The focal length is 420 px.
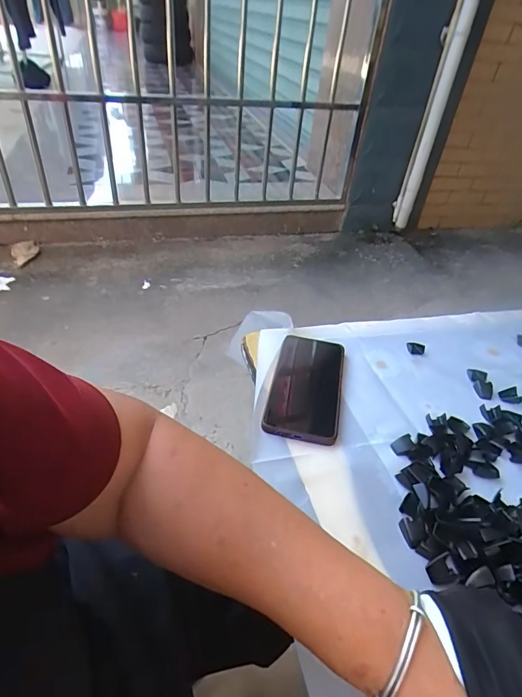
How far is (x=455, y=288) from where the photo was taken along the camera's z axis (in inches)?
64.69

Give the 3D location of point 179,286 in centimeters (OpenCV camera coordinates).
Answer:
(-28.8, -22.1, 148.6)

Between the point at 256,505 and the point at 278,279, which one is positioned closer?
the point at 256,505

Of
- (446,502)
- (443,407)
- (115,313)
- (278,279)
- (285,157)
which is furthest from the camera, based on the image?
(285,157)

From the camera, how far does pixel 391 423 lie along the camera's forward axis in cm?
44.7

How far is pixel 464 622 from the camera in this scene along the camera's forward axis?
228mm

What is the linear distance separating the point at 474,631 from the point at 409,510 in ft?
0.461

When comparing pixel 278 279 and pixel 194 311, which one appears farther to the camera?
pixel 278 279

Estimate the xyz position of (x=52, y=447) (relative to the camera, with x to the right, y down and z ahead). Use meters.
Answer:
(-0.111, 0.052, 0.222)

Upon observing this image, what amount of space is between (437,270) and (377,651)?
1661mm

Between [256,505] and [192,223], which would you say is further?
[192,223]

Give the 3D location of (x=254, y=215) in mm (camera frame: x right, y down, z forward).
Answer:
(-25, -536, 1693)

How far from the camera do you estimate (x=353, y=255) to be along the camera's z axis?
69.11 inches

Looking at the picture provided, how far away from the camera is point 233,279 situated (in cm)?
155.7

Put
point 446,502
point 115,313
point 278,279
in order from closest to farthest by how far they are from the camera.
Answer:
point 446,502, point 115,313, point 278,279

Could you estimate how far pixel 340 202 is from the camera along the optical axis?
68.83 inches

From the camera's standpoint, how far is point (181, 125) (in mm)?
2344

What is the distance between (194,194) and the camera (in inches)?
69.54

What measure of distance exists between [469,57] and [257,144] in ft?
3.041

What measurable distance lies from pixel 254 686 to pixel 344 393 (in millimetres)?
396

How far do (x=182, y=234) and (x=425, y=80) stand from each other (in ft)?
3.422

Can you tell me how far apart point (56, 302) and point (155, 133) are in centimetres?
129.0

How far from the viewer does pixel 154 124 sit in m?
2.236
